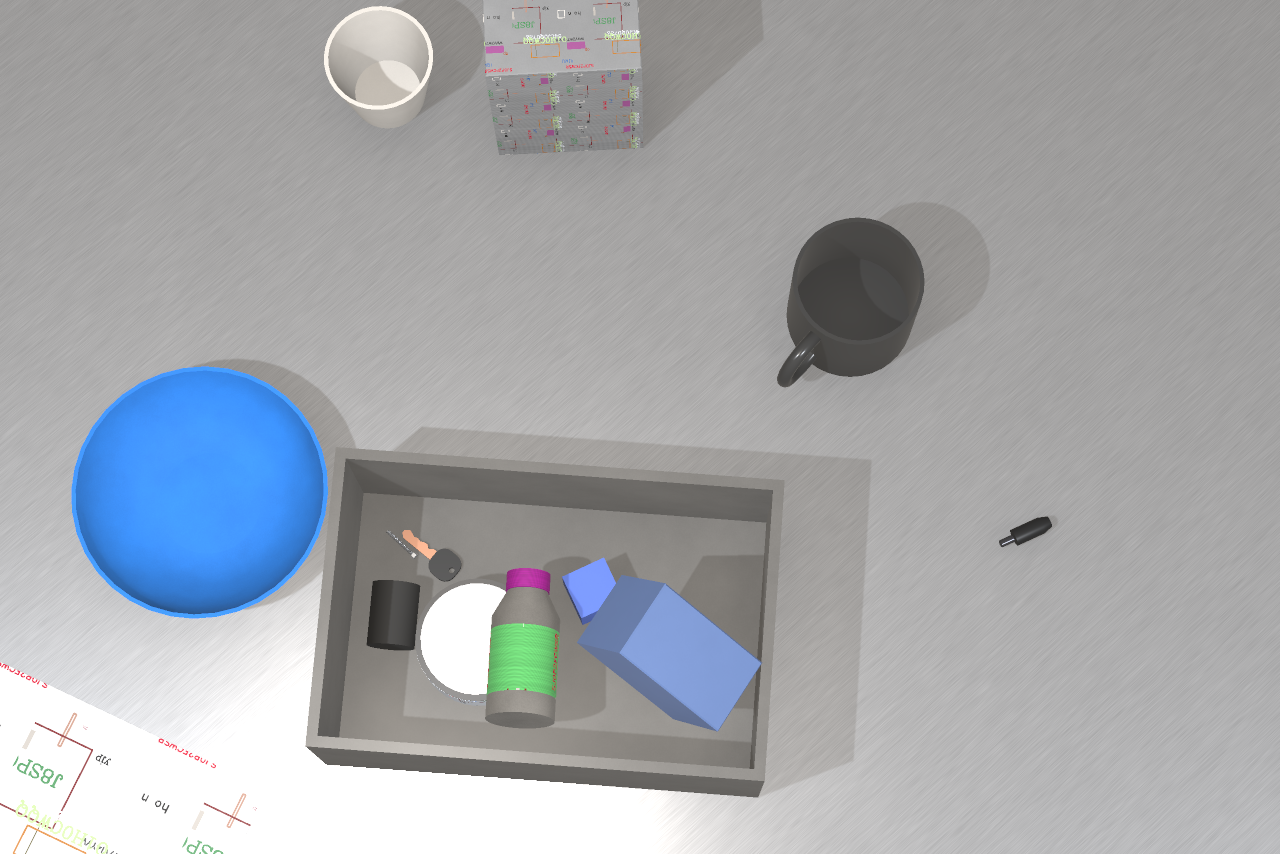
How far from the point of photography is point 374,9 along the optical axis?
198.4cm

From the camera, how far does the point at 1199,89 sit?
204.7 cm

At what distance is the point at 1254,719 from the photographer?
6.385 ft

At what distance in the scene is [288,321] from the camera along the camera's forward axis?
2.01m

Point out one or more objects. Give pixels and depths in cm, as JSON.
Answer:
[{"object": "cylinder", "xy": [393, 615], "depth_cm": 192.9}, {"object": "bottle", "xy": [523, 653], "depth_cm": 187.1}]

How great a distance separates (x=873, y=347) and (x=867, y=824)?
0.33 metres

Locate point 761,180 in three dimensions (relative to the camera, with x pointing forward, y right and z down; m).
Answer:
(2.034, 0.088, -0.179)

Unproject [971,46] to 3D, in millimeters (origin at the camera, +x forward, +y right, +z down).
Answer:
(2055, 243, -279)

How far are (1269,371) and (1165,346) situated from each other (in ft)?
0.25

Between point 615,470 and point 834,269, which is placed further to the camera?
point 834,269

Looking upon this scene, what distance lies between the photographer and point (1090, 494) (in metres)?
1.98

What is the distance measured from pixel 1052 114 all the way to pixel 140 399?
2.257 feet

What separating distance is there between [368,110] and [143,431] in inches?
10.88

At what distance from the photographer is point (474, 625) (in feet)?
6.32

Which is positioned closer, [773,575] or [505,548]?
[773,575]

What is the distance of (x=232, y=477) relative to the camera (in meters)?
1.98

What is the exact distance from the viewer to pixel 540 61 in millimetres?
1875
